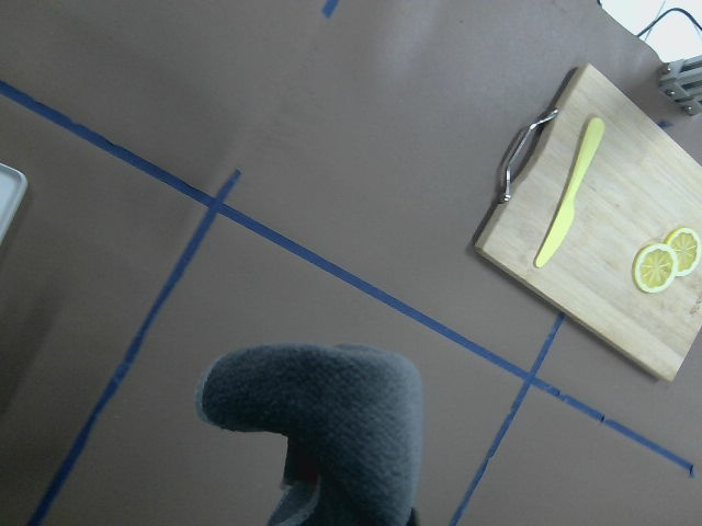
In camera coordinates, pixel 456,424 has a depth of 57.0 centimeters.
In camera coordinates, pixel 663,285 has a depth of 61.4 centimeters.
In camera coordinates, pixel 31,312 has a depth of 43.4 centimeters.
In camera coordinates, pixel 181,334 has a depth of 47.3 centimeters.
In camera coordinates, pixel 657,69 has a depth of 59.4 centimeters.
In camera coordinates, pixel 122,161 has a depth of 44.2 centimeters.
